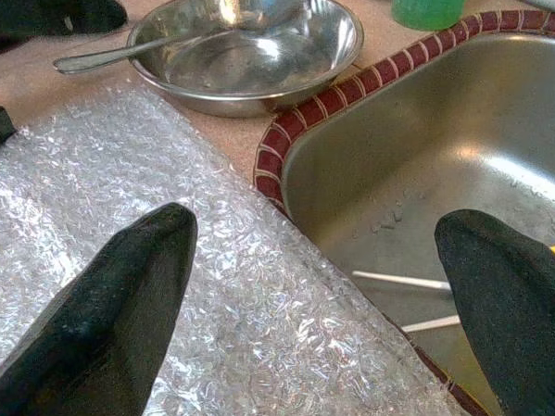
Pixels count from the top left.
If I'm looking through this camera, how far away is the sink near (433, 170)?
The depth is 39.5 cm.
What's the distance to the point at (378, 56) from the camera position?
28.8 cm.
distance from camera to the point at (534, 74)?
The depth is 33.1 cm.
Which one is farther, camera-wise: the point at (545, 264) or the point at (497, 160)?
I'd go with the point at (497, 160).
If I'm looking through this camera, how far away is the point at (132, 190)?
The camera is 18.2 cm from the point at (132, 190).
Which is nearer in depth, the point at (198, 343) or the point at (233, 18)?
The point at (198, 343) sits closer.
